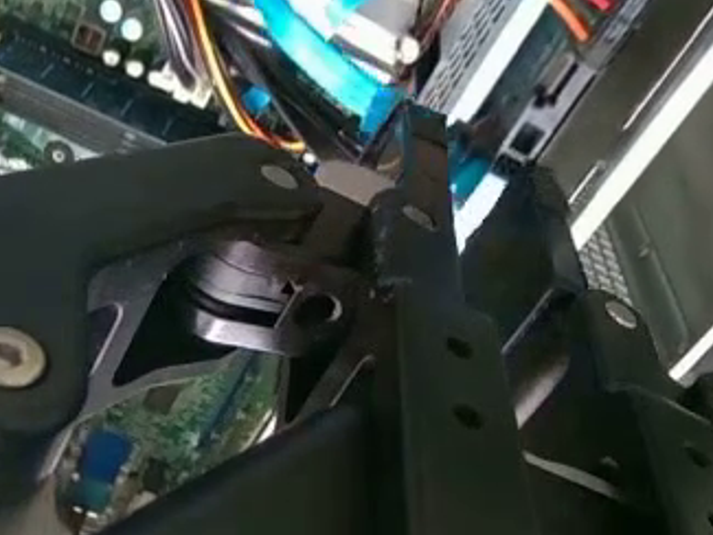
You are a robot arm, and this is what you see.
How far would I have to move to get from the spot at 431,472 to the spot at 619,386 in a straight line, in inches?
1.5 in

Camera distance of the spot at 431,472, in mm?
73 mm

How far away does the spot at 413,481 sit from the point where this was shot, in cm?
7.2 cm

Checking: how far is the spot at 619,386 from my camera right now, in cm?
10.3 cm

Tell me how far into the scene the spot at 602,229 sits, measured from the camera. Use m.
0.305 m

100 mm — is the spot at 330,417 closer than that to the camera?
Yep

